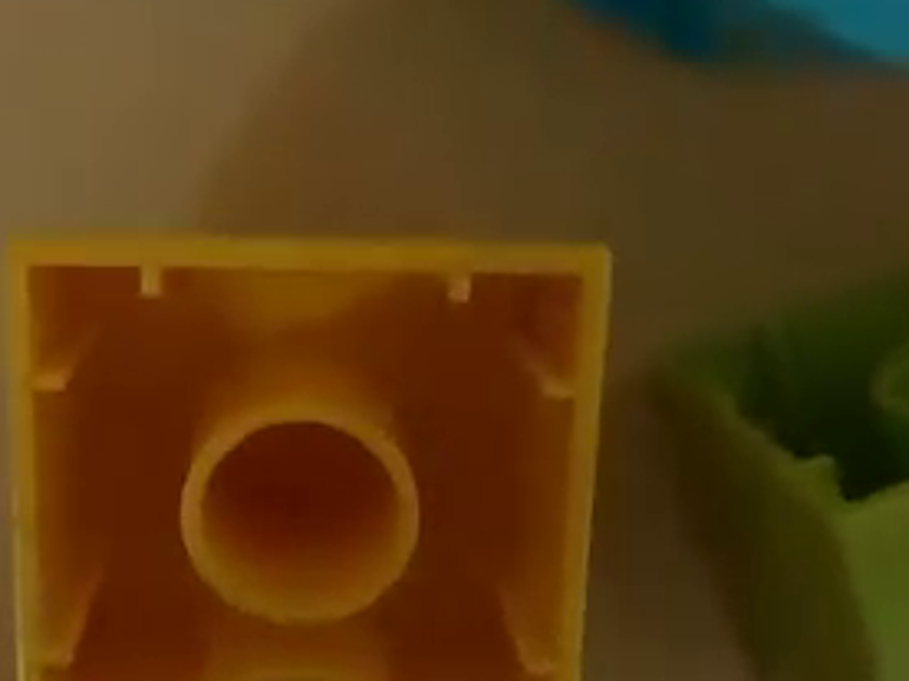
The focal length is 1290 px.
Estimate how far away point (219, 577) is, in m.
0.072
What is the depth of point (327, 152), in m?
0.093
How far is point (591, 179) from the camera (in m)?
0.093
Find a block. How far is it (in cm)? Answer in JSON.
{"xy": [304, 458], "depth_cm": 7.9}
